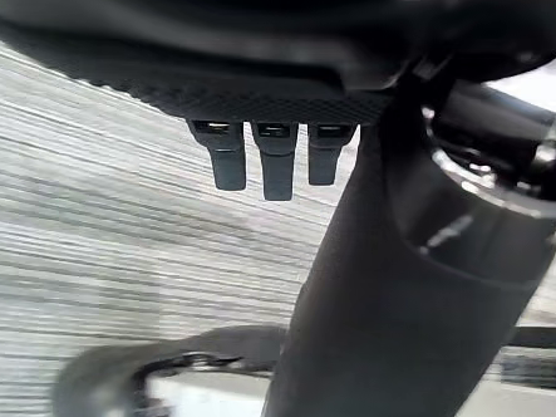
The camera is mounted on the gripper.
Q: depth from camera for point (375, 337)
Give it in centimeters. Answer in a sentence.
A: Point (375, 337) appears at a camera distance of 6.4 cm.
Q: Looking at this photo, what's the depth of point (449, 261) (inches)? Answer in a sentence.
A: From where the picture was taken, point (449, 261) is about 2.1 in away.
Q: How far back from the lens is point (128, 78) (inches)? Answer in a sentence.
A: Point (128, 78) lies at roughly 2.5 in from the camera.
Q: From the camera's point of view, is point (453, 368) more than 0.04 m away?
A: Yes
